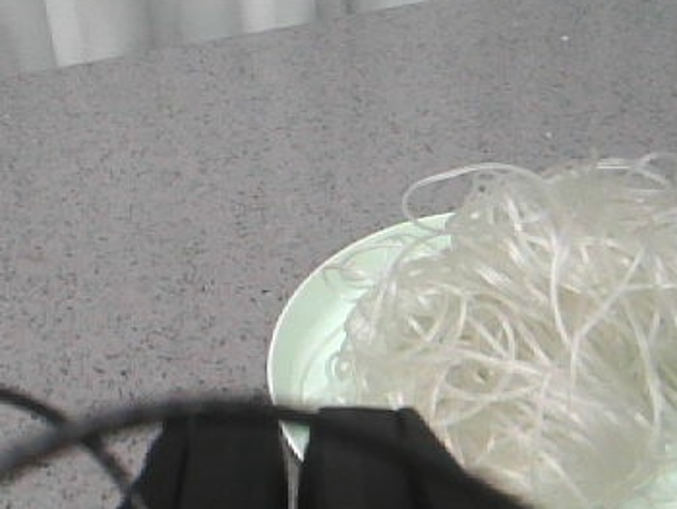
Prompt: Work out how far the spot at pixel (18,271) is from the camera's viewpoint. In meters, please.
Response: Around 0.434 m.

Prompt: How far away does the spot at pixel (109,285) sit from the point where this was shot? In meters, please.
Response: Around 0.423 m.

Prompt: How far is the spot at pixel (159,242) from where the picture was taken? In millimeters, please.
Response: Around 448 mm.

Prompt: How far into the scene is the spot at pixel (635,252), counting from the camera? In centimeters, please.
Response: Around 30.5 cm.

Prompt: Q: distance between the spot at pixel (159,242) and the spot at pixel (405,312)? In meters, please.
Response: Around 0.182 m.

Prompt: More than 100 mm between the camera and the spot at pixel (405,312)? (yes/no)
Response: Yes.

